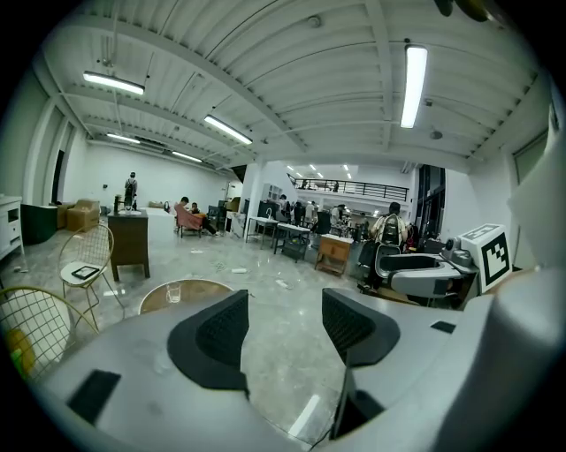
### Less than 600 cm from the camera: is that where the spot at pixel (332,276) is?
Yes.

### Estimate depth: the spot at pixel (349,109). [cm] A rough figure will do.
It's about 156 cm away.

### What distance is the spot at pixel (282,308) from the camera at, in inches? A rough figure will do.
About 53 in.

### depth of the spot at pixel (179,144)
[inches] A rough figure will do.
Somewhere near 131 in.

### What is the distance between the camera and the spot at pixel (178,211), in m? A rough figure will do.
Roughly 2.77 m from the viewpoint.

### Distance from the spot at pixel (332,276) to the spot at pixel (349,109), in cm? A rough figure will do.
Around 296 cm, point to point.

